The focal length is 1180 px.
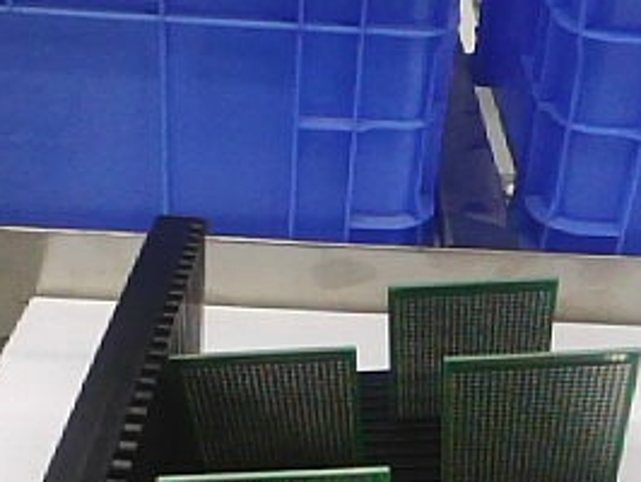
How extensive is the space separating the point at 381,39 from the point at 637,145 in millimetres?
141

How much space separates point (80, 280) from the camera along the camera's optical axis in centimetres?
61.6

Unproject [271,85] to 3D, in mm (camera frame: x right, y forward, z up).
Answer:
(-24, 573, 74)

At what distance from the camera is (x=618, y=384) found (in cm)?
36.9

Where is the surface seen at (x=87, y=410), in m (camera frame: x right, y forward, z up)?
(-0.064, 0.327, -0.047)

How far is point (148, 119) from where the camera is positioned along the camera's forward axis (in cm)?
58.4

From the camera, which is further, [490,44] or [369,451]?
[490,44]

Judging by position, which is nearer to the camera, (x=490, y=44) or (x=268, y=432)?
(x=268, y=432)

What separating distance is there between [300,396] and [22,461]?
0.473ft

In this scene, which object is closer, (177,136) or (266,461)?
(266,461)

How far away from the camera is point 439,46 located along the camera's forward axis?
1.856 ft

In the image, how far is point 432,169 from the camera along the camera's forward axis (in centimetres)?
62.0

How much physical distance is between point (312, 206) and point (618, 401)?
26.3 cm

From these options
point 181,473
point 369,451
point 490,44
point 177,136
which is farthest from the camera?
point 490,44

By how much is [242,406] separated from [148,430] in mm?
63

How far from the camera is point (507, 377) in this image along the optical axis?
1.194 ft

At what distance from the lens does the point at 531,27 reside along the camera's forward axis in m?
0.645

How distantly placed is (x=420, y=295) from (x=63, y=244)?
25.5 cm

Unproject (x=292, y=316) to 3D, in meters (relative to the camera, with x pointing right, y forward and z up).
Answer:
(-0.014, 0.608, -0.039)

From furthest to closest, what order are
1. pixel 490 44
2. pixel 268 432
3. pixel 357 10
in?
pixel 490 44 → pixel 357 10 → pixel 268 432

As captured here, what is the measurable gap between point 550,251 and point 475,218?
4.7cm

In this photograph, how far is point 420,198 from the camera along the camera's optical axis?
61.3 cm

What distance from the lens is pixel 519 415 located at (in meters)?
0.377
